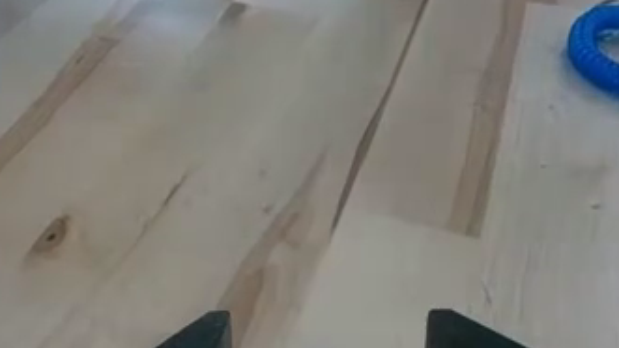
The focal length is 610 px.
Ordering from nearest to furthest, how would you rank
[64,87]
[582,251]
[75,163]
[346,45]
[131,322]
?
[131,322] < [582,251] < [75,163] < [64,87] < [346,45]

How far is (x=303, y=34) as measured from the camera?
0.271 m

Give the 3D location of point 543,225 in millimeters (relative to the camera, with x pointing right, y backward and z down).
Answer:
(73, -192, 16)

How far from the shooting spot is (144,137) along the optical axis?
8.65 inches

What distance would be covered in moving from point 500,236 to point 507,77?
86 millimetres

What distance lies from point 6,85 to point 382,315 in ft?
0.585

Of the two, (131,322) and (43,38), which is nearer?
(131,322)

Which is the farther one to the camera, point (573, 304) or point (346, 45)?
point (346, 45)

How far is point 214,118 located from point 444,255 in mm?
100

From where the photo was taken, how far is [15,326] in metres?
0.160

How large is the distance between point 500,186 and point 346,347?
0.081 m

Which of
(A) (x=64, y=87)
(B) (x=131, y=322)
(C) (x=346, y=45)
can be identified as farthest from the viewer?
(C) (x=346, y=45)

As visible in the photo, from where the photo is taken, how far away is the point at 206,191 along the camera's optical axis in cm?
20.0

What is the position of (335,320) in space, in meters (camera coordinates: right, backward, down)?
(0.007, -0.165, 0.040)

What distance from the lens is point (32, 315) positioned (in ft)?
0.535

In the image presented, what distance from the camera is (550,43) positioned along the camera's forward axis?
26.8cm

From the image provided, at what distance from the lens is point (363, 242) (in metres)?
0.185

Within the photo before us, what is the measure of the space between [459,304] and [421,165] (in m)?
0.057

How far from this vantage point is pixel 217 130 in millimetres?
223

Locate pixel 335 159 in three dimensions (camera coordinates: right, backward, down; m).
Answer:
(0.009, -0.213, -0.004)

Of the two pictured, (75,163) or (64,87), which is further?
(64,87)

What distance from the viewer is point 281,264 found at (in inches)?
7.03

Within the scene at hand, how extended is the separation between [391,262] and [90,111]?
130 mm
